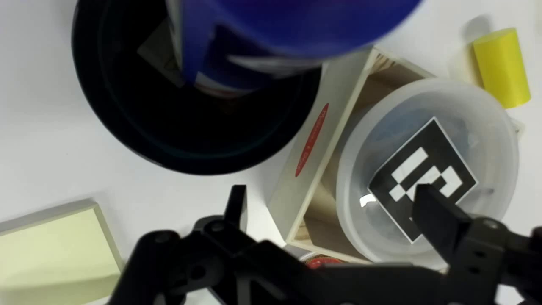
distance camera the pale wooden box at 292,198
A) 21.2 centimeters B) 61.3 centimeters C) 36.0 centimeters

A) 21.2 centimeters

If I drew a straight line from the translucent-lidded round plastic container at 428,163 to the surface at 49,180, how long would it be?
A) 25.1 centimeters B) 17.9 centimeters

A) 25.1 centimeters

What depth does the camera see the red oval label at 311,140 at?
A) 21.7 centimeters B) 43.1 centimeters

A) 21.7 centimeters

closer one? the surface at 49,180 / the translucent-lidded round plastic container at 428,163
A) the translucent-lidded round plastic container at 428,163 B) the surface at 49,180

A) the translucent-lidded round plastic container at 428,163

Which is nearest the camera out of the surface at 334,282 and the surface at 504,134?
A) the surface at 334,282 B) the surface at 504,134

A) the surface at 334,282

